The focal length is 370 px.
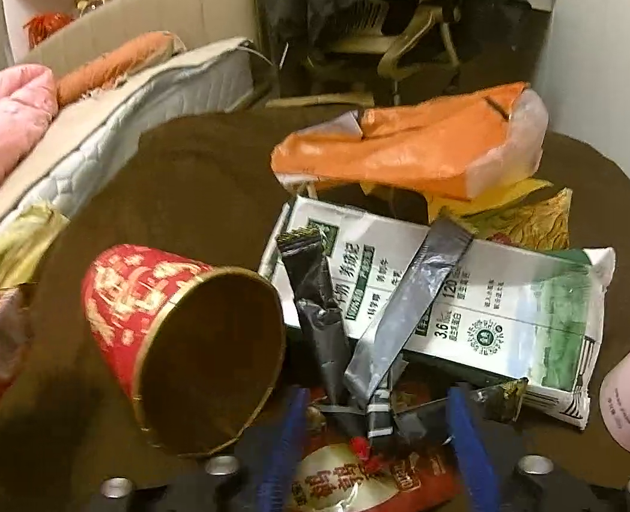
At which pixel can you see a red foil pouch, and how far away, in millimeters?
(361, 490), 100 millimeters

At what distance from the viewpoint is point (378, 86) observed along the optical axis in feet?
4.234

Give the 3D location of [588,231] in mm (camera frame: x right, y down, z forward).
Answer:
(202, -25, 224)

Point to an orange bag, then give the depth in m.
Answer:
(415,144), 0.144 m

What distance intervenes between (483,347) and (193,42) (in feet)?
4.384

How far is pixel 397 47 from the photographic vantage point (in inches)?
32.57

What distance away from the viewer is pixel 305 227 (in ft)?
0.513

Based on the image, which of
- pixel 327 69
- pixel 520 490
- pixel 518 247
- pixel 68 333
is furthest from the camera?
pixel 327 69

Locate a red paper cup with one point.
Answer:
[181,330]

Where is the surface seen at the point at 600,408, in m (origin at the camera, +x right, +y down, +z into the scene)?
(0.132, 0.069, 0.125)

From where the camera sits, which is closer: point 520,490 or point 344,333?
point 520,490

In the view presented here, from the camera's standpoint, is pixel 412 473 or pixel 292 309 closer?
pixel 412 473

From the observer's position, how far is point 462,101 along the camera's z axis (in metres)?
0.167

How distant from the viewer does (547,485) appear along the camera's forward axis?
5.6cm

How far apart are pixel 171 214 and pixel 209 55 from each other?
81.1 cm

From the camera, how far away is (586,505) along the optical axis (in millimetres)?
49

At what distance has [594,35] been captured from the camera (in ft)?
1.931

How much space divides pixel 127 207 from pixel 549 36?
49.99 inches

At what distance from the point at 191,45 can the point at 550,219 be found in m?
1.305

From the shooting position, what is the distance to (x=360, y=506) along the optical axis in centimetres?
9.6
